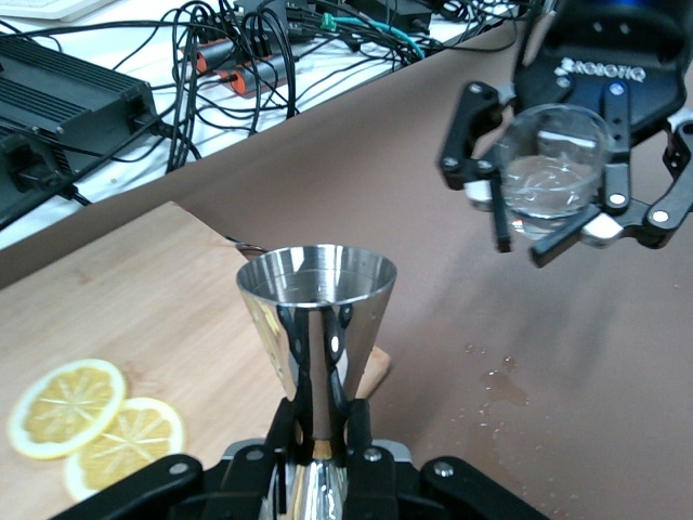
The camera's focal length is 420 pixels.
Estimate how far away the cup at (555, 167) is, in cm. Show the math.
Actual size ≈ 5.7 cm
Opposite edges: (547, 104), (563, 222)
Size in the image = √((563 - 547)² + (222 - 104)²) = 119 px
Depth = focal length × actual size / size in the image = 420 × 5.7 / 119 = 20.1 cm
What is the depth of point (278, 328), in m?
0.114
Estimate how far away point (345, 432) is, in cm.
14.1
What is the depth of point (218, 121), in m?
0.507
